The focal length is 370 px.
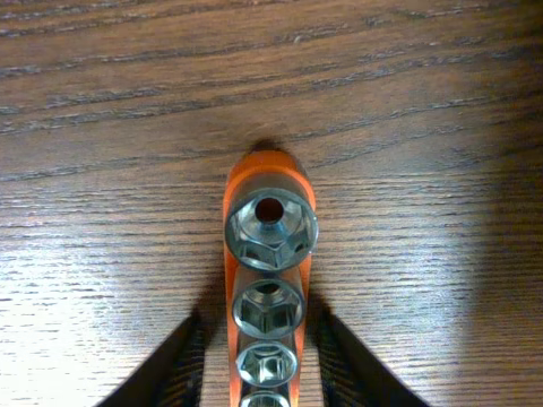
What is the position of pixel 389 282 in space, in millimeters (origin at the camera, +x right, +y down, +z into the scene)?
(29, 20, 92)

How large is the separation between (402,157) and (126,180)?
0.06m

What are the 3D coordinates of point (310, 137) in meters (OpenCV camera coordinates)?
(0.008, -0.014, 0.078)

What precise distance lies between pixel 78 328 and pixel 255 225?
0.212 ft

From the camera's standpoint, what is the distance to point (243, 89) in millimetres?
74

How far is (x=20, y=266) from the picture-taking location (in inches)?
3.51

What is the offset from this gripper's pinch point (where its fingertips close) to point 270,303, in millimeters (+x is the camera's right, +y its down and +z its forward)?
(3, -15, -24)

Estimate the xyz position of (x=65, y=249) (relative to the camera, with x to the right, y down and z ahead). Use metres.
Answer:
(-0.050, 0.011, 0.087)

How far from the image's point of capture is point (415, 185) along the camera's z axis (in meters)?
0.08

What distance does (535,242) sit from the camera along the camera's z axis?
8.8 centimetres

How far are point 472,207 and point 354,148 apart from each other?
3.1 cm

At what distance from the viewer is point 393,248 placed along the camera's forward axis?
0.09 m

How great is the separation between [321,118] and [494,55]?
1.40 inches

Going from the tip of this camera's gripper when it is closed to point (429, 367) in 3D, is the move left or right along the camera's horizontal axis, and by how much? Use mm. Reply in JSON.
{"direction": "right", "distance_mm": 47}

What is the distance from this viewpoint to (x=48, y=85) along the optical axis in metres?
0.07

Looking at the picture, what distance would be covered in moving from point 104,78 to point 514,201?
9.3 cm

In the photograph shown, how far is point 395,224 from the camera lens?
0.09 m

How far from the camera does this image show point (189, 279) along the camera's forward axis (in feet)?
0.30

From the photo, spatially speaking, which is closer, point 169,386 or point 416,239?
point 169,386

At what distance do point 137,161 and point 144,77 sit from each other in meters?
0.02

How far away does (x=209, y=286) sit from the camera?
0.09m

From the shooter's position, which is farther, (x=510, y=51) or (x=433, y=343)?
(x=433, y=343)

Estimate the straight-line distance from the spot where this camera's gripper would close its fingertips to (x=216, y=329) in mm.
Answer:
12
